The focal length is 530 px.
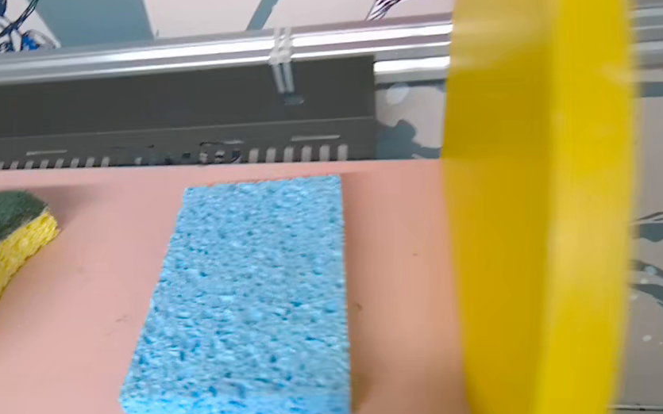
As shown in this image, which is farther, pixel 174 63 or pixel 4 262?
pixel 174 63

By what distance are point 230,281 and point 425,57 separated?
252 mm

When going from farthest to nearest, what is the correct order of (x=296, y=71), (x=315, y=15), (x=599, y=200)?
(x=315, y=15) → (x=296, y=71) → (x=599, y=200)

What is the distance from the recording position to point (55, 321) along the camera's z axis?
210mm

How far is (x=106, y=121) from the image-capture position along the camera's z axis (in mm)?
441

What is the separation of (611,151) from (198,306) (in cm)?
14.6

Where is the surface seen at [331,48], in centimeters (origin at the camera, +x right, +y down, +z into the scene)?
(-0.2, -10.0, 39.1)

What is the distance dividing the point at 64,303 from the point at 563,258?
20.3cm

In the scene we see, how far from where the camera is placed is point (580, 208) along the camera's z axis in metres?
0.087

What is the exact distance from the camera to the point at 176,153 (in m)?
0.436

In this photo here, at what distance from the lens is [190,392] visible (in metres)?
0.161

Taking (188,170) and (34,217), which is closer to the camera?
(34,217)

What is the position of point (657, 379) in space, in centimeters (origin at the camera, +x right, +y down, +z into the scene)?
(36.8, 18.7, 61.5)

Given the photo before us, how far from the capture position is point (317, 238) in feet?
0.717

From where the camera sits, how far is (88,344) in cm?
19.9

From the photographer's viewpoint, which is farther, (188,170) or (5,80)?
(5,80)

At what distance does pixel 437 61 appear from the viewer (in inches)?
15.66

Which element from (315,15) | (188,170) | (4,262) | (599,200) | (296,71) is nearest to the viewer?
(599,200)

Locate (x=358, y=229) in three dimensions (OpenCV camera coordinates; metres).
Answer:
(0.011, 0.011, 0.245)

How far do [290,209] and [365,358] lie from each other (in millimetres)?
76

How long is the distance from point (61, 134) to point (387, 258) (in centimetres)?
34.9

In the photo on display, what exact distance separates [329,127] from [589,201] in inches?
13.75

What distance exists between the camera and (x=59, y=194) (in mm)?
288
